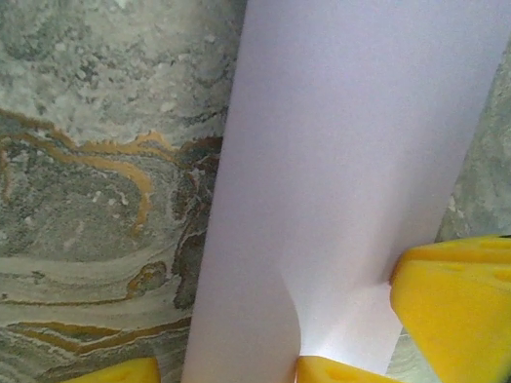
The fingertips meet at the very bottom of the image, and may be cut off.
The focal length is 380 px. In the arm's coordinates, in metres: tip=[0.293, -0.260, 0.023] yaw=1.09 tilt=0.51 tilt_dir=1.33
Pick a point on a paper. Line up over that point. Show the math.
Paper: pixel (357, 101)
Going straight down, the gripper lands at: (219, 370)
Error right in the image ≈ 0.036 m
Error up in the image ≈ 0.063 m
Image right, in the arm's axes = (cos(yaw), sin(yaw)) = (cos(1.09), sin(1.09)) = (0.462, 0.887)
Image up, in the arm's axes = (-sin(yaw), cos(yaw)) = (-0.887, 0.462)
Move = error right × image right + error up × image up = 0.036 × (0.462, 0.887) + 0.063 × (-0.887, 0.462) = (-0.039, 0.061) m
New position = tip + move = (0.293, -0.260) + (-0.039, 0.061) = (0.254, -0.199) m
Distance to move = √((-0.039)² + 0.061²) = 0.072 m
Lined up to begin with (within 0.02 m)? 0.072 ≥ 0.02, so no
